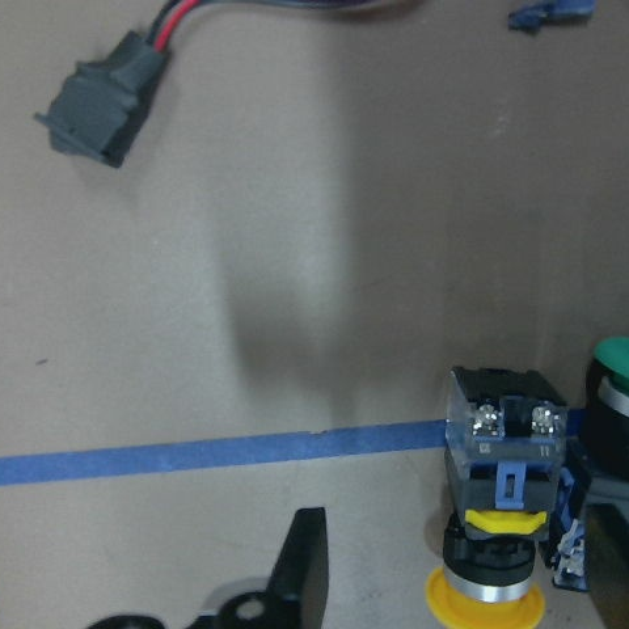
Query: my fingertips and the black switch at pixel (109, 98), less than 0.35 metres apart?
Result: yep
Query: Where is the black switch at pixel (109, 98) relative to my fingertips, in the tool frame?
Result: 0.094 metres left / 0.116 metres up / 0.018 metres forward
